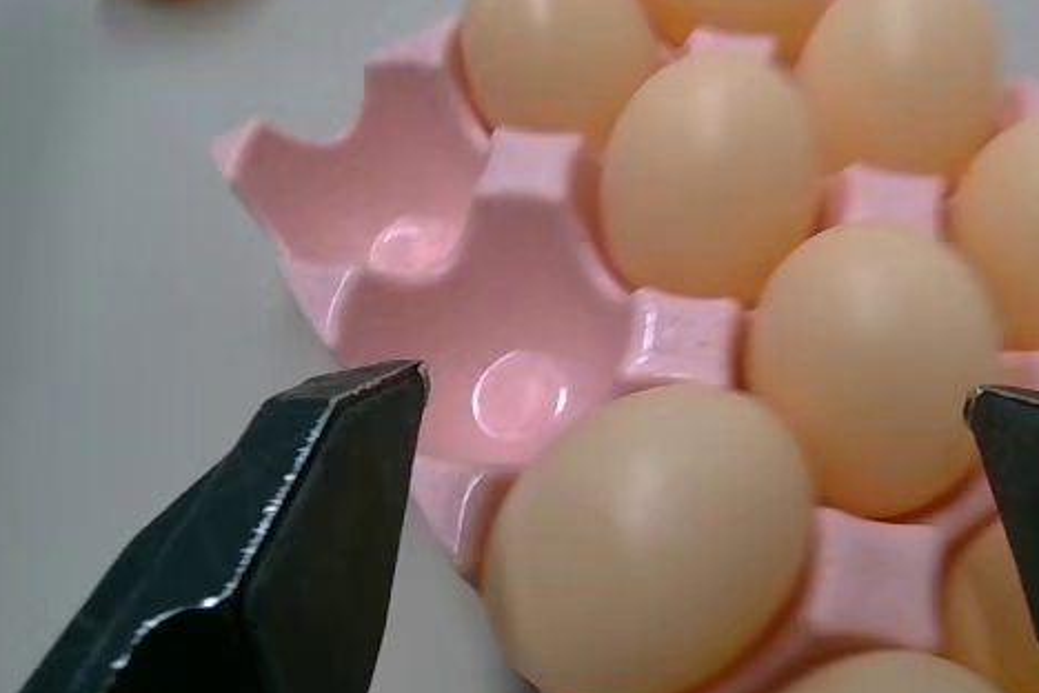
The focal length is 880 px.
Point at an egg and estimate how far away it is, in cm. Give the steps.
Position in the image: (644, 549)
Edge pixels: (521, 675), (776, 420)
Span in the image = sqrt((776 - 521)^2 + (675 - 420)^2) = 361 px
Physical span ≈ 4.6 cm
Distance = focal length * physical span / span in the image = 880 * 4.6 / 361 = 11.2 cm
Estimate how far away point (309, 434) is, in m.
0.070
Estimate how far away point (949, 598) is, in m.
0.118
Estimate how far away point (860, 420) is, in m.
0.122
